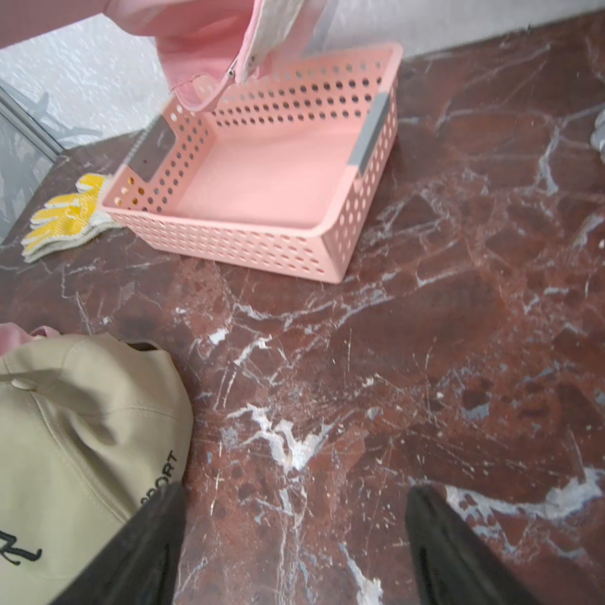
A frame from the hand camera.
How far above or below the gripper's pointing line is the pink perforated basket located at <248, 183> in the wrist camera image (millimetres)? Leave out the unit. Use signs: + is down.
-24
Teleop check — nudging the hand 600 millimeters forward, would it still be short of the pink perforated basket located at <248, 183>?
no
Left or right of the gripper: the baseball cap located at <76, 412>?
left
If the end effector travels 290 millimeters straight along where it's pointed, does it stop short of the baseball cap located at <76, 412>?
no
left or right for the pink perforated basket located at <248, 183>
left
